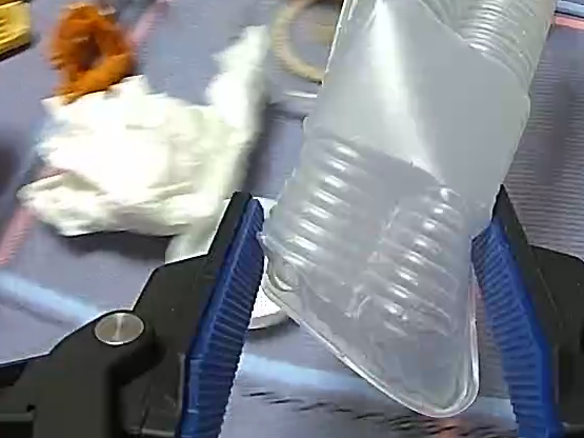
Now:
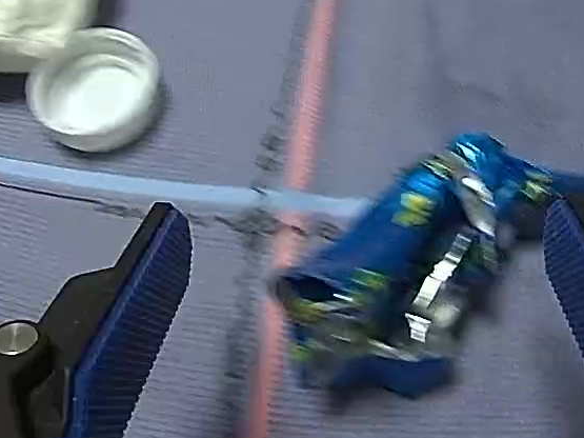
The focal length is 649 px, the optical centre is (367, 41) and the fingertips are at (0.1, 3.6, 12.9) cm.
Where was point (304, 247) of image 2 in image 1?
out of view
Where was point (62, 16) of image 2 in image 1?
[208, 180]
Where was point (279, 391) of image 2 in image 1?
out of view
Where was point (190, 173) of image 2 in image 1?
[341, 362]
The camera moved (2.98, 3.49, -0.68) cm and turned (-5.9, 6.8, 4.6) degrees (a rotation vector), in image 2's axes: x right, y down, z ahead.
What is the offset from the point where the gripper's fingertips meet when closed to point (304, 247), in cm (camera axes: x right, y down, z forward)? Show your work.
Match in image 1: out of view, so can't triangulate
Depth ≈ 16.1 cm
Right of the camera ≈ -1.6 cm
Down from the camera ≈ 5.3 cm
Offset = (right, down, depth) − fingertips = (-1.6, 5.3, 16.1) − (0.1, 3.6, 12.9) = (-1.7, 1.7, 3.2) cm
Between the fingers? no
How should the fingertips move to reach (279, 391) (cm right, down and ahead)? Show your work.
Match in image 1: out of view, so can't triangulate
Depth ≈ 13.5 cm
Right of the camera ≈ -2.1 cm
Down from the camera ≈ 8.2 cm
Offset = (right, down, depth) − fingertips = (-2.1, 8.2, 13.5) − (0.1, 3.6, 12.9) = (-2.2, 4.6, 0.6) cm
Between the fingers? no
